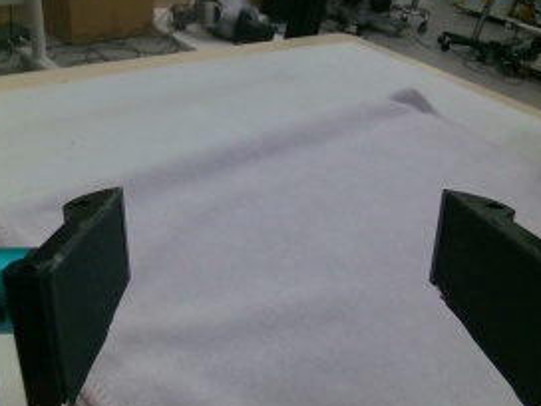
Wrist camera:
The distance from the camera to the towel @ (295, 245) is 23.2 cm.
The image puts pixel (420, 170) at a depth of 32.9 cm.
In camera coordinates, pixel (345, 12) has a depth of 327.5 cm.
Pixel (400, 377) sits 18.1 cm from the camera.
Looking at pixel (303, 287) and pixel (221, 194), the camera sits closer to pixel (303, 287).
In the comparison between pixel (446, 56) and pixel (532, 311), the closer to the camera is pixel (532, 311).
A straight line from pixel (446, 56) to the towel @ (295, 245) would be 336.6 cm long.
